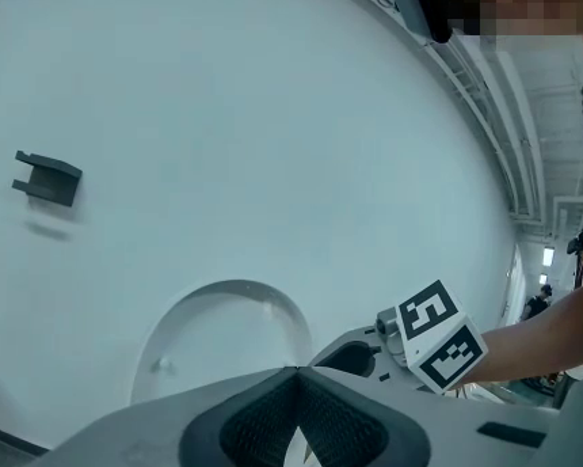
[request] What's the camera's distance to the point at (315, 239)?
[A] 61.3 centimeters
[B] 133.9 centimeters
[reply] A
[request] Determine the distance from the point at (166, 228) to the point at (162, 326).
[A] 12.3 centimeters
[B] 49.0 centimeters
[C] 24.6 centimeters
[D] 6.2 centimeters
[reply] C
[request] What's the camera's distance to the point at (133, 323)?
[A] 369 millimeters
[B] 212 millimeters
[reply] A
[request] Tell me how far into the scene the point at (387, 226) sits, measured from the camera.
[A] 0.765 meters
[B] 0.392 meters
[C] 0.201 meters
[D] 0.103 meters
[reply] A
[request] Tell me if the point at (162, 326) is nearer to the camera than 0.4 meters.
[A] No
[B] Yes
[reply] B
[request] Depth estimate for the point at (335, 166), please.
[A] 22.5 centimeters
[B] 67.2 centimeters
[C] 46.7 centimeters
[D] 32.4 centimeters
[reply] B
